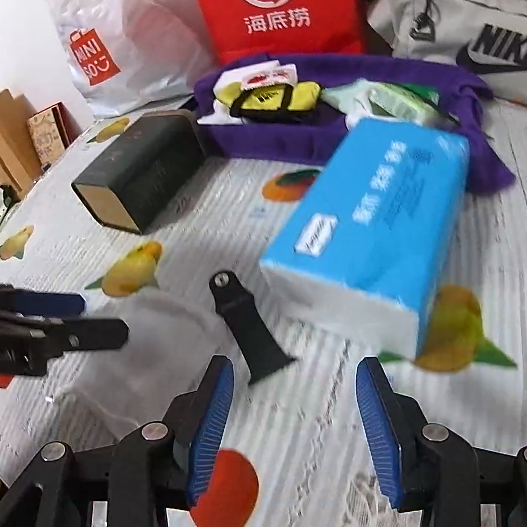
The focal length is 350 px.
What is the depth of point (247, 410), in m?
0.189
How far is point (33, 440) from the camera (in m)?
0.192
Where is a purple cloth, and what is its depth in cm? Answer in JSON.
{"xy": [311, 143], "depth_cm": 29.6}
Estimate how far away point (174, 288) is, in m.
0.255
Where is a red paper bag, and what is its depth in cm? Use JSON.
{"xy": [282, 10], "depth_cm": 38.0}
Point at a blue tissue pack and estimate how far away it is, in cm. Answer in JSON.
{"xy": [355, 263], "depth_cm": 16.7}
